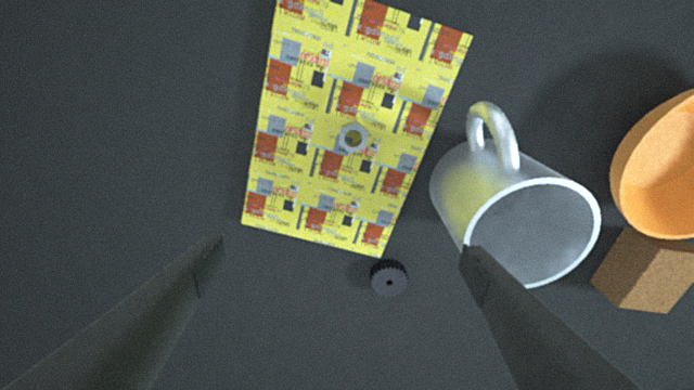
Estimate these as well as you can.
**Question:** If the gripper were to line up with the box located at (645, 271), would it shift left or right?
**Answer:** Right

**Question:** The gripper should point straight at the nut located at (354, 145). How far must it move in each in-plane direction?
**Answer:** Right by 0.6 cm; up by 0.8 cm

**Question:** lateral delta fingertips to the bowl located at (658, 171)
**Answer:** Right by 24.4 cm

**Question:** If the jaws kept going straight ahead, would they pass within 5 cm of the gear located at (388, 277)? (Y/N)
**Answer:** N

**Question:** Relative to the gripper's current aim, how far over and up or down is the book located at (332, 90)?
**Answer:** Left by 0.9 cm; up by 4.5 cm

